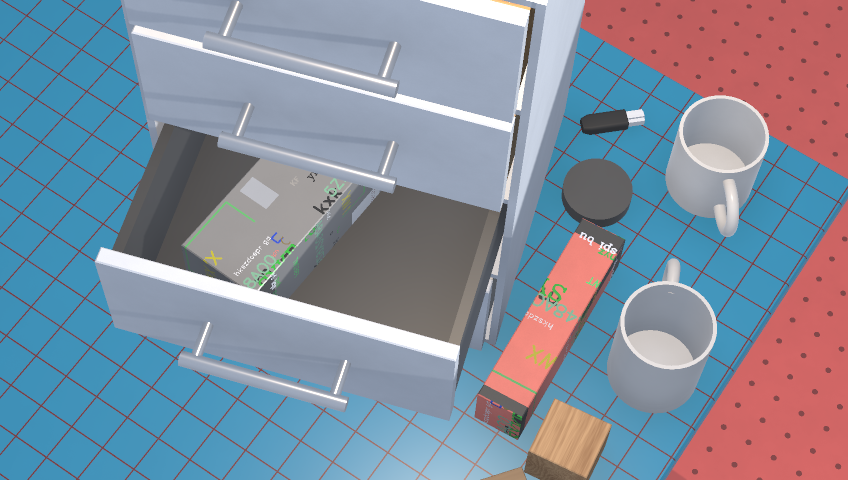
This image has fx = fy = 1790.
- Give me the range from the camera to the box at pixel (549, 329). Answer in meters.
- 1.41 m
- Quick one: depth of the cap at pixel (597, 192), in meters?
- 1.51 m
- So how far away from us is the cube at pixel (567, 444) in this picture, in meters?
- 1.37 m
